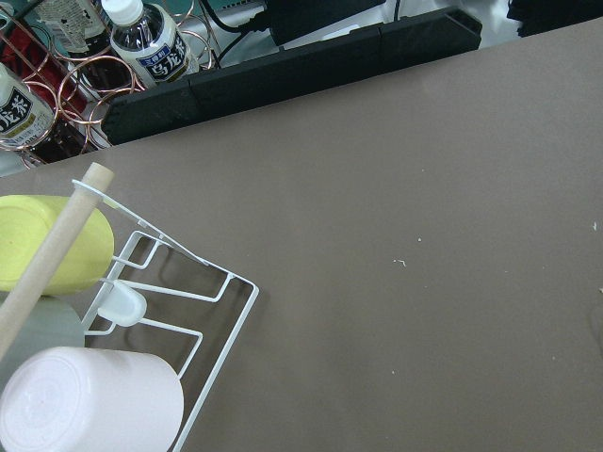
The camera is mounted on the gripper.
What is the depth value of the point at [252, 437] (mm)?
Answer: ~349 mm.
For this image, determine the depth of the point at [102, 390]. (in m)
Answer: ~0.223 m.
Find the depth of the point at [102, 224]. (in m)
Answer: ~0.325 m.
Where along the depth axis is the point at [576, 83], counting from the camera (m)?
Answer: ~0.414 m.
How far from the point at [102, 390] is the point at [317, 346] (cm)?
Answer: ~18.3 cm.
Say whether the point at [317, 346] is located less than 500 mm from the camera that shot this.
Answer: Yes.
